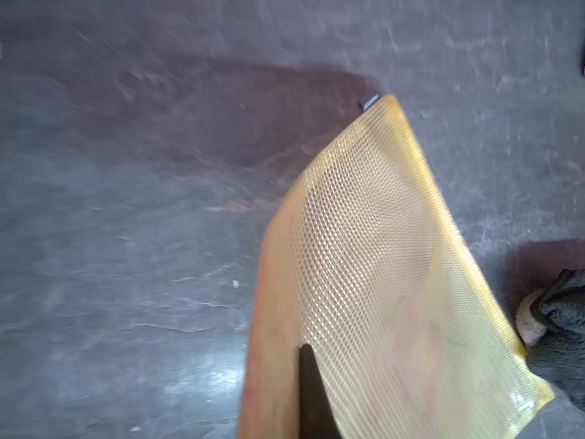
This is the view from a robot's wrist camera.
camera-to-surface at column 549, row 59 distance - 25.2 cm
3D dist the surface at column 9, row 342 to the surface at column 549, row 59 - 56.8 cm
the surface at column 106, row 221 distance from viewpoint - 21.4 cm
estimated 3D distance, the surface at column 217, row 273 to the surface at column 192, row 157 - 10.0 cm
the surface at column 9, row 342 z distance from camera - 20.8 cm
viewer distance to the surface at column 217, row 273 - 22.2 cm
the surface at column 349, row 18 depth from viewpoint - 23.2 cm
